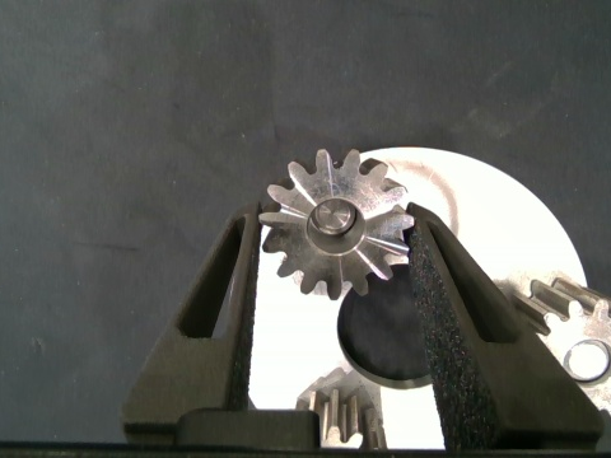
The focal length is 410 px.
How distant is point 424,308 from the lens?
104mm

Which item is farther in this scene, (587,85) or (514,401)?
(587,85)

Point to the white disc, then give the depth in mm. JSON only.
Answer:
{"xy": [490, 216], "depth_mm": 153}

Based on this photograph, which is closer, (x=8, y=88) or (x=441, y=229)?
(x=441, y=229)

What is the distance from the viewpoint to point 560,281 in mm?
151

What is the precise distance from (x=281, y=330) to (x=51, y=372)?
110 millimetres

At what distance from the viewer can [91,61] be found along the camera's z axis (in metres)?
0.165

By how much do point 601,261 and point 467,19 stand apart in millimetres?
105

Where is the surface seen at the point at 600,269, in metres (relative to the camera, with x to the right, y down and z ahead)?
(0.114, 0.015, 0.160)

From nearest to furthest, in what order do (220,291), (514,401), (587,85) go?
(514,401)
(220,291)
(587,85)

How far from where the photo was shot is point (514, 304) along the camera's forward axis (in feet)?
0.501

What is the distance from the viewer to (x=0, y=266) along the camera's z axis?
179mm

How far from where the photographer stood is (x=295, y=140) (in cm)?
16.3

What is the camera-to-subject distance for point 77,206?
0.173 metres

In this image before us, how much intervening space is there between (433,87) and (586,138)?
60 mm

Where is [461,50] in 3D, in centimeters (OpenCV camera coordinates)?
(5.8, -6.7, 15.5)

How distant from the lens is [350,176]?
0.361ft

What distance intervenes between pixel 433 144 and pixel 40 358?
0.634 feet
